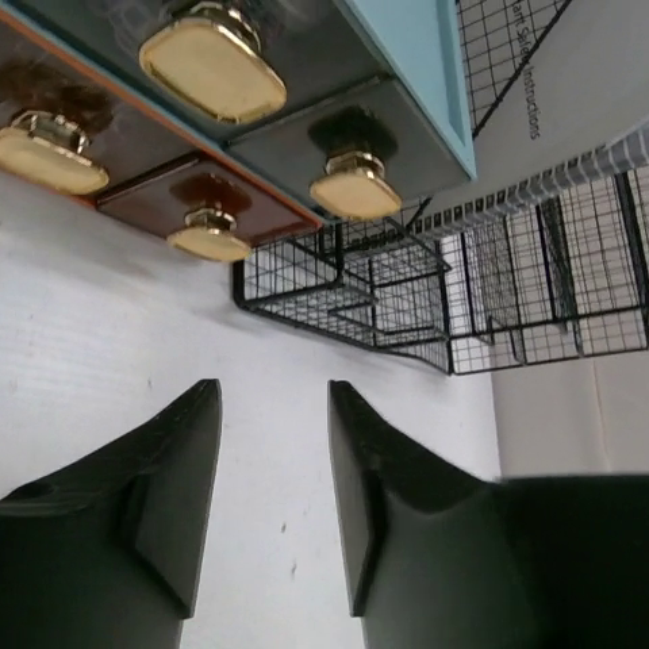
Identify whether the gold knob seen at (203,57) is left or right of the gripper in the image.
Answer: left
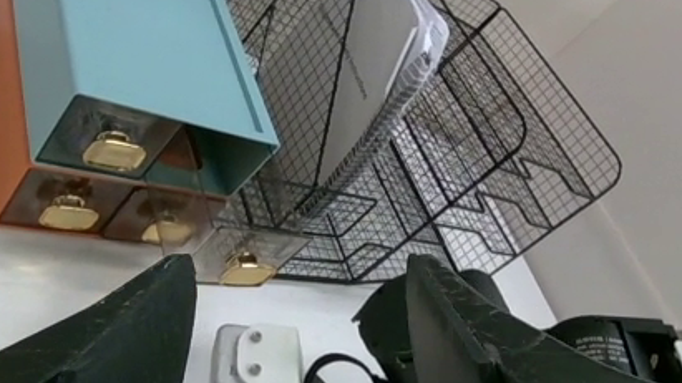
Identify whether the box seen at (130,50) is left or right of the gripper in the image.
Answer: left
